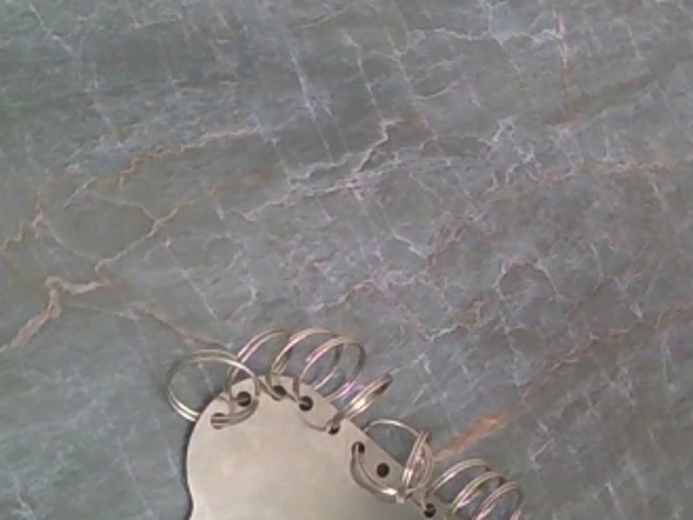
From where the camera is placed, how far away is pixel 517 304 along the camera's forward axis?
266 mm

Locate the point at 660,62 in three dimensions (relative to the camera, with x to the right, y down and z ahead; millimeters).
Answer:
(124, -78, 321)

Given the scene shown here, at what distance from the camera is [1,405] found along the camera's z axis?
0.19 meters

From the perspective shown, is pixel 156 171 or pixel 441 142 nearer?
pixel 156 171

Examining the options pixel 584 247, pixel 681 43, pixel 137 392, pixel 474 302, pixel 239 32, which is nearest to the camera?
pixel 137 392

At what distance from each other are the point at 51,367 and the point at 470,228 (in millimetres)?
130

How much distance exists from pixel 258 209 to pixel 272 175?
11 mm

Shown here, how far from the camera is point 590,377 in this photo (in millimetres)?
277

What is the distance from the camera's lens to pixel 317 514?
221 millimetres

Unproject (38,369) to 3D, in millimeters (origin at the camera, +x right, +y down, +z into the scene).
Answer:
(-70, 25, 196)

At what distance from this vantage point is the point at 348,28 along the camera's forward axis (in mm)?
252

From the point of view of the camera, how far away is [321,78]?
0.802ft

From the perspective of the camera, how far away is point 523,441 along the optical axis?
259mm

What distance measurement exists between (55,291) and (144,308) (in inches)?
0.82

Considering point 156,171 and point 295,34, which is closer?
point 156,171

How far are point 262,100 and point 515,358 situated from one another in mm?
112

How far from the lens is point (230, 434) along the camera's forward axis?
213 mm

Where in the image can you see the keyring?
[365,481]
